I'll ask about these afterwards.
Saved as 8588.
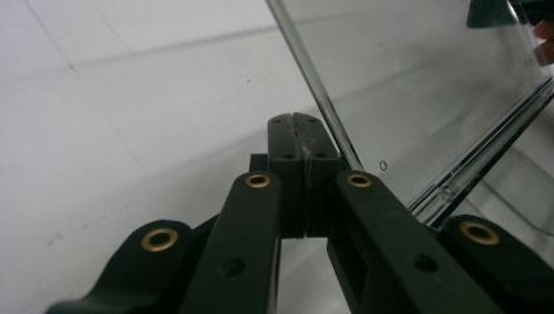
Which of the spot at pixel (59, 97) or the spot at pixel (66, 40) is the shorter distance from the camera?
The spot at pixel (59, 97)
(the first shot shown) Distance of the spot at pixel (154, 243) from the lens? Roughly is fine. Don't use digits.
Six centimetres
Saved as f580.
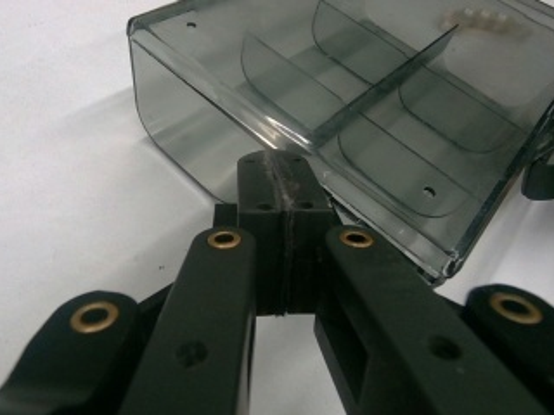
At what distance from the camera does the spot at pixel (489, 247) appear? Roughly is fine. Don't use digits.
Seventeen centimetres
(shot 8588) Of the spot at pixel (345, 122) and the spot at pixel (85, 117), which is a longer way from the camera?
The spot at pixel (345, 122)
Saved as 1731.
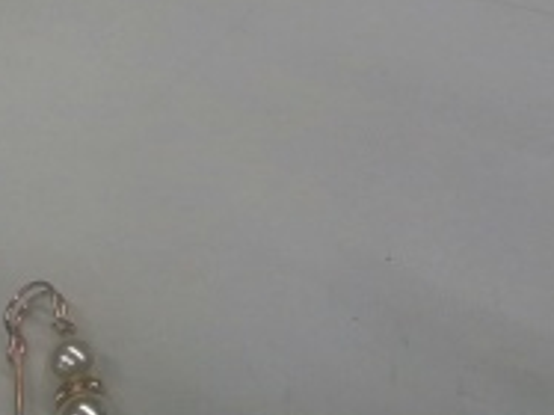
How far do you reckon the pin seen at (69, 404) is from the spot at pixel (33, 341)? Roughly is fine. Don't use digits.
Two centimetres
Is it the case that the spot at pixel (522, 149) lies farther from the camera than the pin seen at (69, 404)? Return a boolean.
True
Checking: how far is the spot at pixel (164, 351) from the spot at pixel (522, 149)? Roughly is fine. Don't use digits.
Thirteen centimetres
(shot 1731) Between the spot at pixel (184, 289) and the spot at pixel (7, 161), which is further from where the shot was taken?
The spot at pixel (7, 161)
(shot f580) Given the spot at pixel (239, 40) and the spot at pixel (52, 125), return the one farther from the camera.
The spot at pixel (239, 40)
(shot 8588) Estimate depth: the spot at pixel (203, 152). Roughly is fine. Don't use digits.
Fourteen centimetres
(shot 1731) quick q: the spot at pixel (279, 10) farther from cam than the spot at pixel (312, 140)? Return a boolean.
True
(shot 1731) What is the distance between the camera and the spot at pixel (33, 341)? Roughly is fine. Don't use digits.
Fourteen centimetres
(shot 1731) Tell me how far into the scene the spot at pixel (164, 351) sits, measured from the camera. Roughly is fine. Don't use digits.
Fifteen centimetres
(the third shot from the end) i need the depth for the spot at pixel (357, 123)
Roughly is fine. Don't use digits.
Eighteen centimetres
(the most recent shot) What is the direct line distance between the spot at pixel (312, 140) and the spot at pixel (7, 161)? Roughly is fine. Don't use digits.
Nine centimetres
